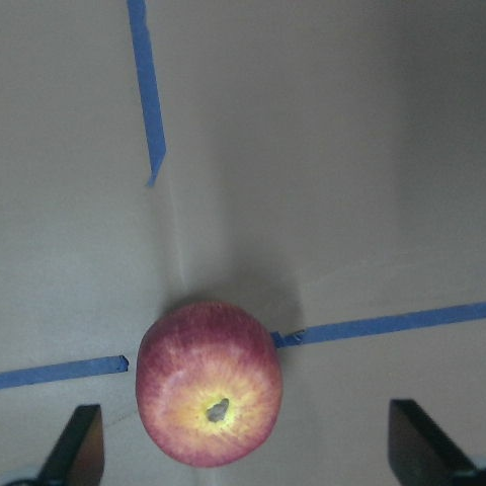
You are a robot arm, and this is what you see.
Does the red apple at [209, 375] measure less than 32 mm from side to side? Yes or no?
No.
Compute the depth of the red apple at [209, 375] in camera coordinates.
Approximately 211 mm.
